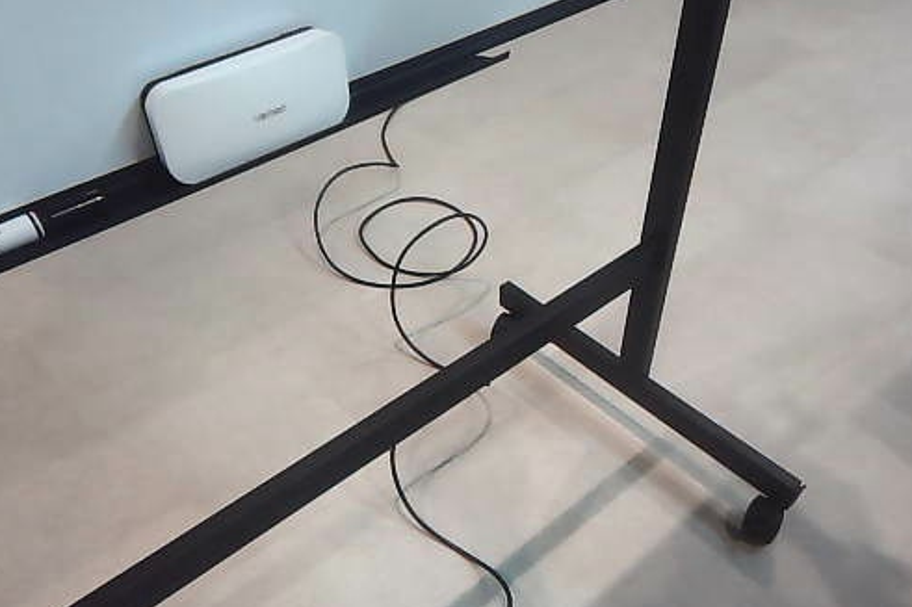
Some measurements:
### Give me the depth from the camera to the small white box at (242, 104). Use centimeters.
49.7 centimeters.

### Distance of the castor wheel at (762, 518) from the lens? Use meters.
1.067 meters.

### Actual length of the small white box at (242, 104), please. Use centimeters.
12.9 centimeters.

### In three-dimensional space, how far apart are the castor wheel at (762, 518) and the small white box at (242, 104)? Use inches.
33.3 inches.

